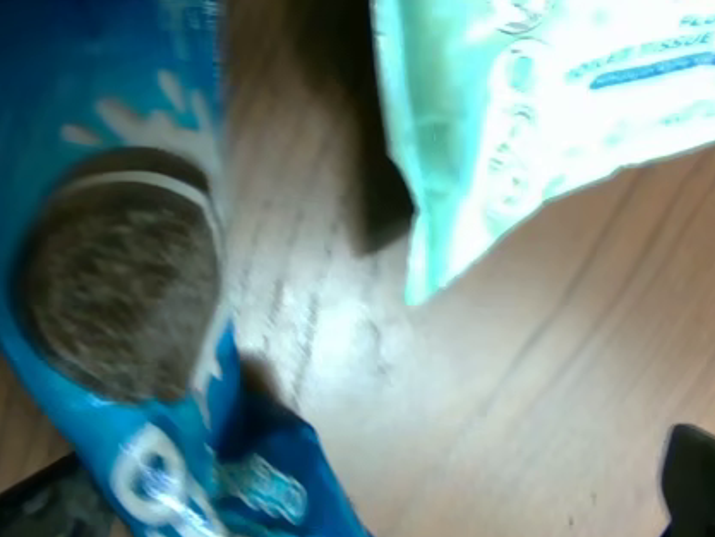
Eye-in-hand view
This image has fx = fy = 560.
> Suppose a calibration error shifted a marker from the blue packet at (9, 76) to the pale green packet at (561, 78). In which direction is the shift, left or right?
right
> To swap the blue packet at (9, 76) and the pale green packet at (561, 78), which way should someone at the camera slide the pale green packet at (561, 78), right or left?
left
